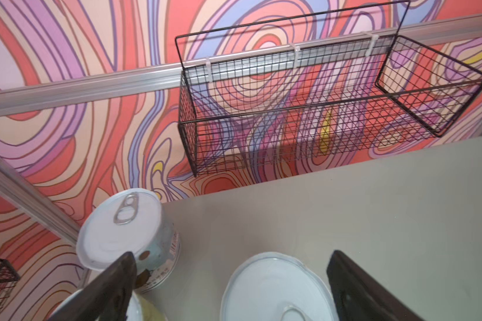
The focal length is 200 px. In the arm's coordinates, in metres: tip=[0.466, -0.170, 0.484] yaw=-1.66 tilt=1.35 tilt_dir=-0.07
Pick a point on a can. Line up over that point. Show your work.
Can: pixel (127, 225)
Going straight down, the gripper lands at: (237, 305)
Offset right in the image ≈ -0.099 m
Offset up in the image ≈ 0.060 m
Image right, in the arm's axes = (cos(yaw), sin(yaw)) = (cos(-1.66), sin(-1.66)) = (-0.089, -0.996)
Image up, in the arm's axes = (-sin(yaw), cos(yaw)) = (0.996, -0.089)
Move = offset right * image right + offset up * image up = -0.099 * (-0.089, -0.996) + 0.060 * (0.996, -0.089) = (0.069, 0.093) m
Target = tip + move = (0.466, -0.170) + (0.069, 0.093) = (0.535, -0.077) m
Distance to move = sqrt(0.069^2 + 0.093^2) = 0.116 m
Lined up to begin with (within 0.02 m)? 0.116 >= 0.02, so no
